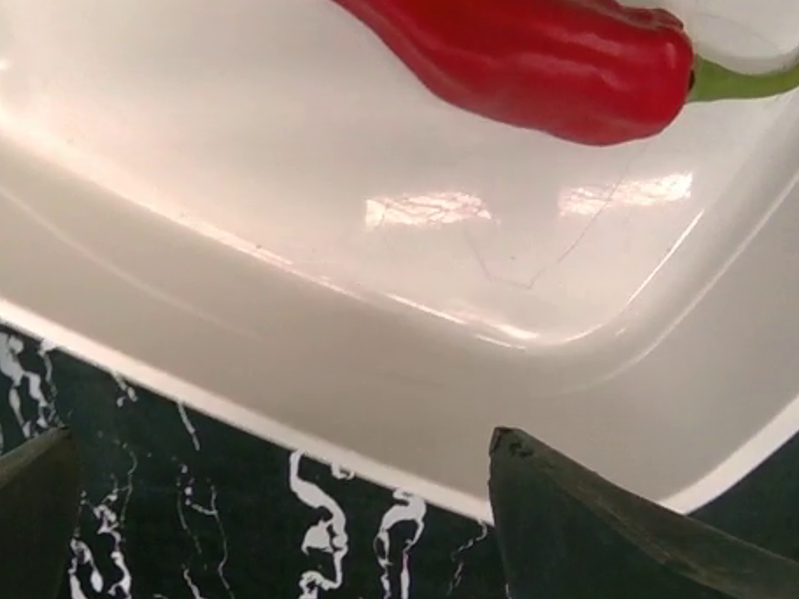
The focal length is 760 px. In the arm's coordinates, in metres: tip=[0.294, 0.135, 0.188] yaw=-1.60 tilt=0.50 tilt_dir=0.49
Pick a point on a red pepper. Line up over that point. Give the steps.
Red pepper: at (577, 67)
Where the gripper would land: (378, 213)
Error right in the image: about 0.061 m
Error up in the image: about 0.059 m
Image right, in the arm's axes = (cos(yaw), sin(yaw)) = (cos(-1.60), sin(-1.60)) = (-0.029, -1.000)
Image up, in the arm's axes = (-sin(yaw), cos(yaw)) = (1.000, -0.029)
Move = error right * image right + error up * image up = 0.061 * (-0.029, -1.000) + 0.059 * (1.000, -0.029) = (0.057, -0.063) m
New position = tip + move = (0.294, 0.135) + (0.057, -0.063) = (0.351, 0.072) m
Distance to move = sqrt(0.057^2 + (-0.063)^2) = 0.085 m
Lined up before moving (within 0.02 m)? 0.085 >= 0.02, so no
